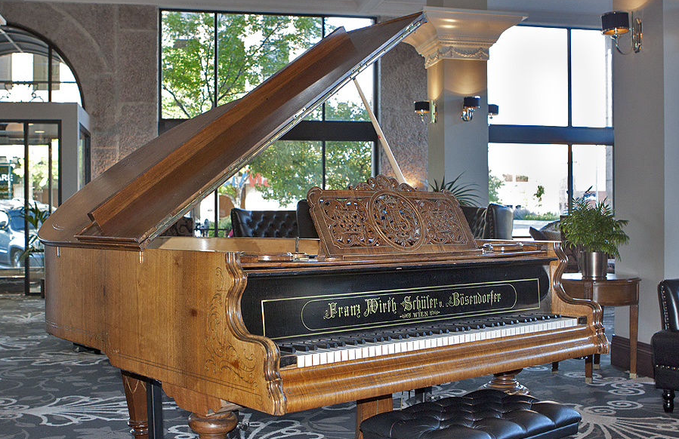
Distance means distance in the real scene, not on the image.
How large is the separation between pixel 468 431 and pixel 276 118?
1.28m

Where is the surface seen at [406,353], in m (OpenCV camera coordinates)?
(0.20, 0.41, 1.93)

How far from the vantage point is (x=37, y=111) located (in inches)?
359

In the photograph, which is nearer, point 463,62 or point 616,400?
point 616,400

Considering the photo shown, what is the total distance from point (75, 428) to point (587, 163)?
35.9 feet

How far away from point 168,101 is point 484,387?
9358 mm

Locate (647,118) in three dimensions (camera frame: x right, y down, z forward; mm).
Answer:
(2119, -693, 4357)

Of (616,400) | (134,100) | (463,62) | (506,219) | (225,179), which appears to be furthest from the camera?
(134,100)

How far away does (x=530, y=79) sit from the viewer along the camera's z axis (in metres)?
12.2

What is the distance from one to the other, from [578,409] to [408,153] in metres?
8.13

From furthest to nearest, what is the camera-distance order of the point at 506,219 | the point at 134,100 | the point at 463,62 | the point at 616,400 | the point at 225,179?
the point at 134,100 → the point at 463,62 → the point at 506,219 → the point at 616,400 → the point at 225,179

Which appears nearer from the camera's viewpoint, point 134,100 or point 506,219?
point 506,219

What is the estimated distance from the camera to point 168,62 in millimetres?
10875

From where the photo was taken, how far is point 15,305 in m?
8.39

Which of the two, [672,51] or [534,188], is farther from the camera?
[534,188]

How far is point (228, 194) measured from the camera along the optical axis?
1120 centimetres

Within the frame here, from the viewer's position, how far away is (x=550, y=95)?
12228mm

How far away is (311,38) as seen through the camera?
11.4 m

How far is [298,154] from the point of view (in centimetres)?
1126

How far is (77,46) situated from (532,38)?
821cm

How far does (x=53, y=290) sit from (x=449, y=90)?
6345 mm

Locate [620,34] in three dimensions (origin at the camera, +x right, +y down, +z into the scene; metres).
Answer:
(1.99, -1.31, 4.48)

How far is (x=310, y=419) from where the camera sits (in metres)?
3.46
